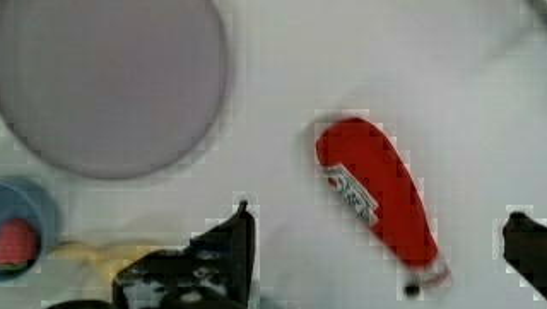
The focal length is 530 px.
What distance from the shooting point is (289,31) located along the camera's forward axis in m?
0.55

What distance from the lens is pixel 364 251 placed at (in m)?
0.56

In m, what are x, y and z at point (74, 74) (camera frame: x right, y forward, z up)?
(-0.201, 0.532, 0.081)

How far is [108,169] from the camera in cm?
54.6

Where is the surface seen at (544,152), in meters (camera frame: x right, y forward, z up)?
(0.286, 0.559, 0.002)

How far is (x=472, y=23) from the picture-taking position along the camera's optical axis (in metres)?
0.55

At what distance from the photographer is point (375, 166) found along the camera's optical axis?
1.785 ft

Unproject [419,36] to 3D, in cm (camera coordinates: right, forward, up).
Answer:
(15.4, 55.2, 12.5)

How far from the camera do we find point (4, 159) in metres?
0.55

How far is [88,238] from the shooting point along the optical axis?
22.04 inches

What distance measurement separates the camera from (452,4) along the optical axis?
0.55 m

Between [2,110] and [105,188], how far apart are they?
0.13 m

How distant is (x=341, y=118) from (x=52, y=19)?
0.31 m

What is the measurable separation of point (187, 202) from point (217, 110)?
10.3cm

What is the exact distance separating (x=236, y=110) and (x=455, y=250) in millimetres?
273

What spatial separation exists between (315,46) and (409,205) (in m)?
0.19

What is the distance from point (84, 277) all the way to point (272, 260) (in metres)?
0.20

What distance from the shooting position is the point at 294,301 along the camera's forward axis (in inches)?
22.19
